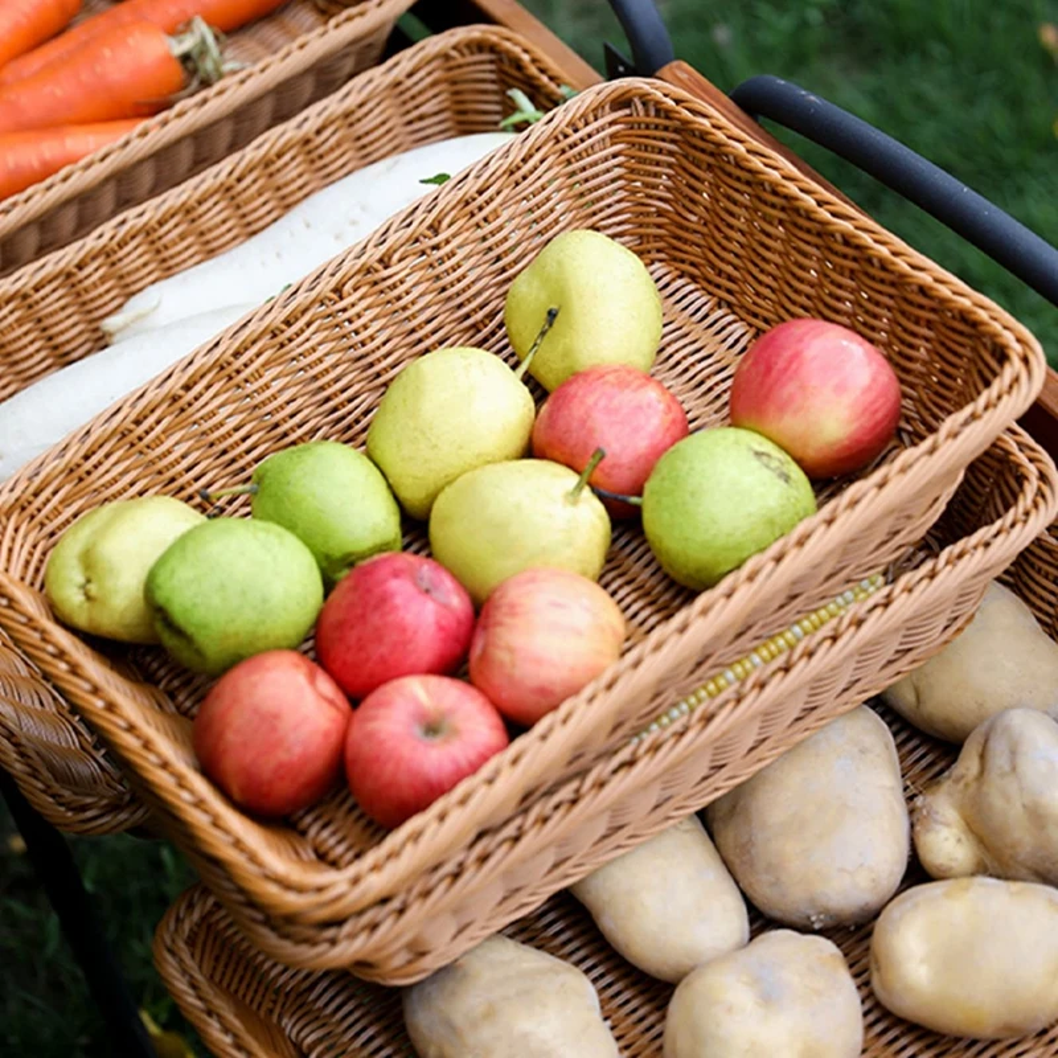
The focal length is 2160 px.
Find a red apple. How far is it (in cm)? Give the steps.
Location: (273, 733)
Edge pixels: (253, 811), (294, 651)
Apparent span = sqrt((294 - 253)^2 + (811 - 651)^2) = 165 px
Actual span ≈ 6.6 cm
Depth = focal length * actual span / apparent span = 2160 * 6.6 / 165 = 86.4 cm
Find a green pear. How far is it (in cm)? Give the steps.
Location: (327, 504)
Edge pixels: (258, 464), (400, 545)
Apparent span = sqrt((400 - 258)^2 + (545 - 464)^2) = 163 px
Actual span ≈ 7.1 cm
Depth = focal length * actual span / apparent span = 2160 * 7.1 / 163 = 94.1 cm
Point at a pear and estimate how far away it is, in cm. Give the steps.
Location: (450, 419)
Edge pixels: (386, 475), (556, 314)
Apparent span = sqrt((556 - 386)^2 + (475 - 314)^2) = 234 px
Actual span ≈ 10.5 cm
Depth = focal length * actual span / apparent span = 2160 * 10.5 / 234 = 96.9 cm
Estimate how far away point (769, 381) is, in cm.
95.4
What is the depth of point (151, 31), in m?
1.242
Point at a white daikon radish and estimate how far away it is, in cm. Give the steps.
Location: (300, 236)
Edge pixels: (110, 335), (511, 132)
Apparent span = sqrt((511 - 110)^2 + (335 - 132)^2) = 449 px
Actual span ≈ 24.6 cm
Depth = focal length * actual span / apparent span = 2160 * 24.6 / 449 = 118.3 cm
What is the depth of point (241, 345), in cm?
99.3
